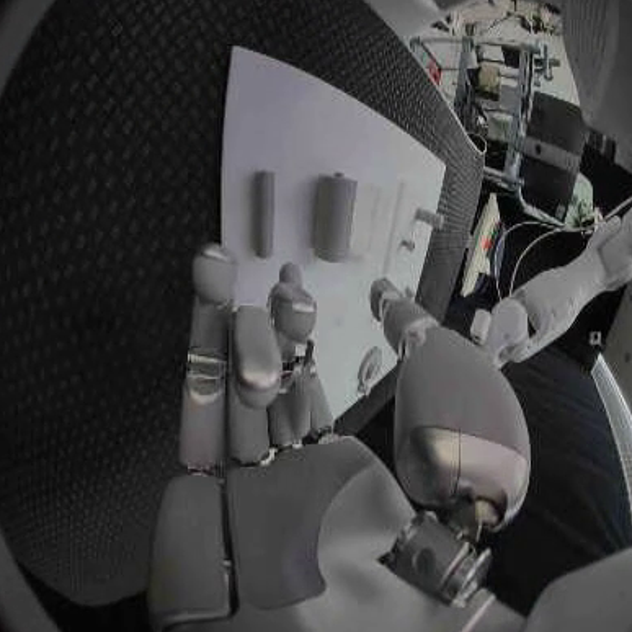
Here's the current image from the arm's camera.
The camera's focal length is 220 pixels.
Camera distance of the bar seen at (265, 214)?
About 14.3 cm
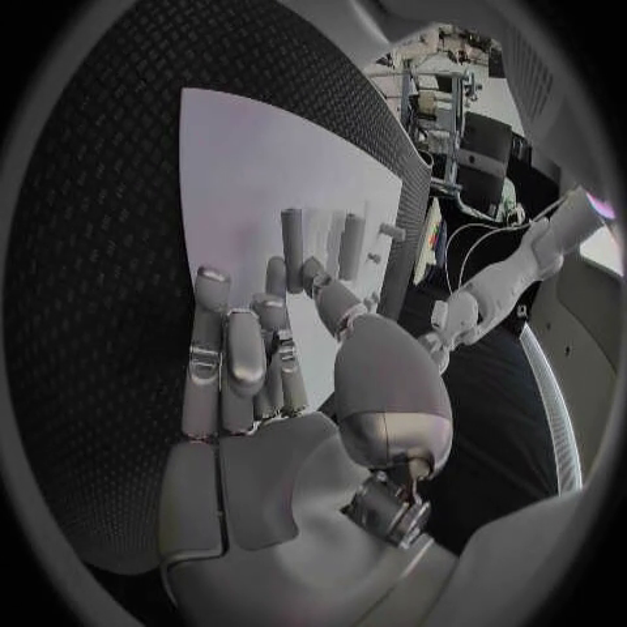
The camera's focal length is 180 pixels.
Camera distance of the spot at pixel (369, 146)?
About 19.1 cm
